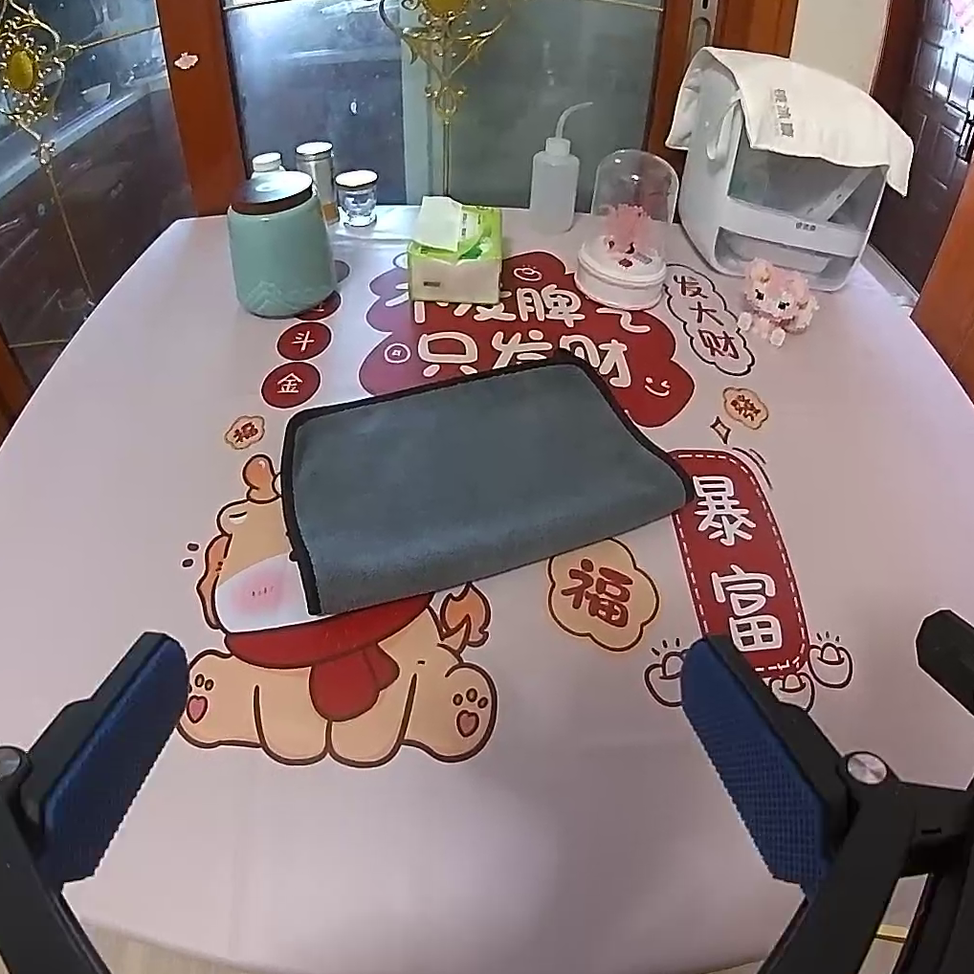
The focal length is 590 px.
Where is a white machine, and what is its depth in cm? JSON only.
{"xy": [785, 177], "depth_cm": 57.1}
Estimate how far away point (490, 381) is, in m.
0.527
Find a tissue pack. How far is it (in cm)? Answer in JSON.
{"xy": [454, 254], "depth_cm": 58.8}
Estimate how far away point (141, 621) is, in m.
0.385
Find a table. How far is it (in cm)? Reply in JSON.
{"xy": [910, 494], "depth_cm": 44.7}
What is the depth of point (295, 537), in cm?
40.7
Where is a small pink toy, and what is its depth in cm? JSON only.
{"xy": [776, 301], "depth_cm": 56.5}
